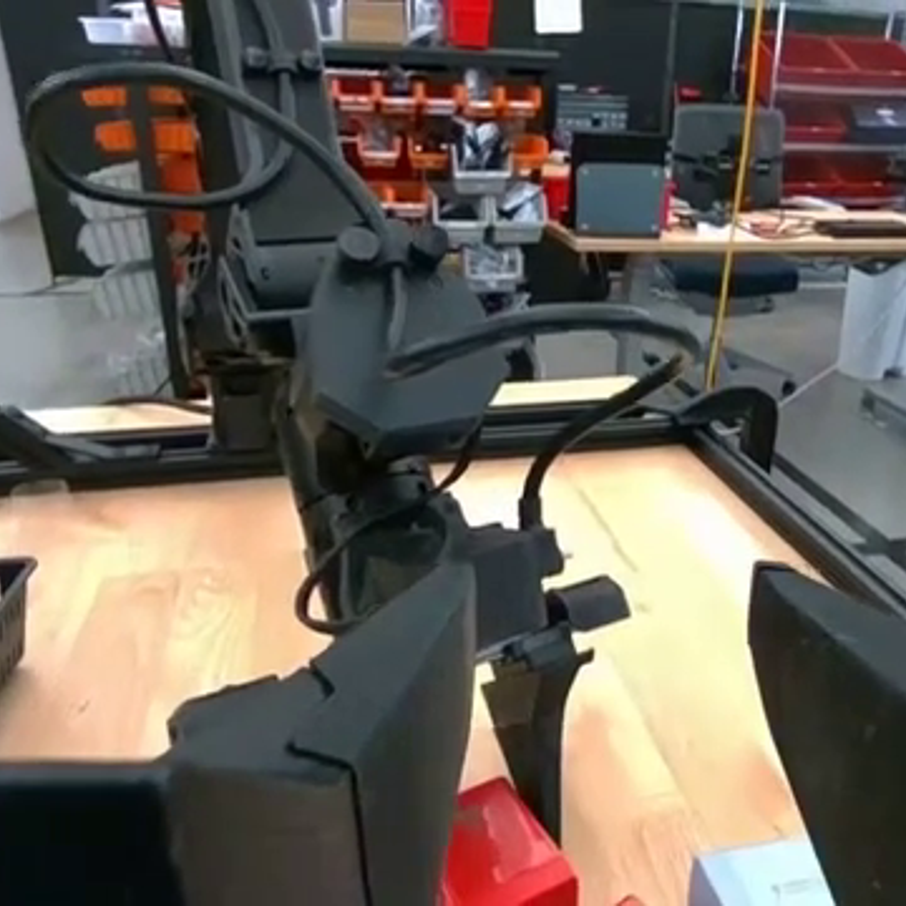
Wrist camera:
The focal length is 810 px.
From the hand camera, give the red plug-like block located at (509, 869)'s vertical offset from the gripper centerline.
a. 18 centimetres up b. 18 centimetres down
b. 18 centimetres down
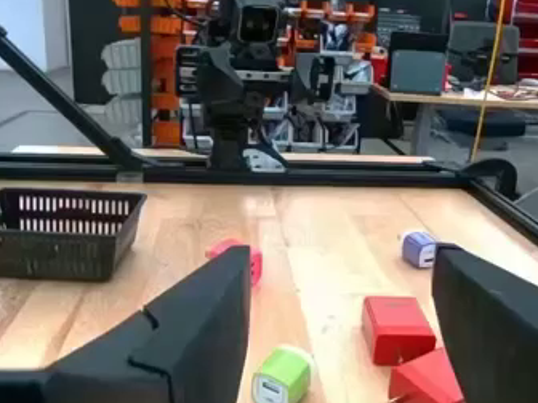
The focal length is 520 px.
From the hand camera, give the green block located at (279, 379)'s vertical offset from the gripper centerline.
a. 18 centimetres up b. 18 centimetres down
b. 18 centimetres down
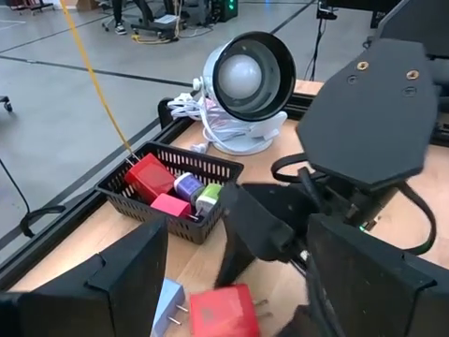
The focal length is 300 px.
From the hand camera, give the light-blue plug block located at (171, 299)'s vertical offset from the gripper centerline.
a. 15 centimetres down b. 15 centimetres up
a. 15 centimetres down
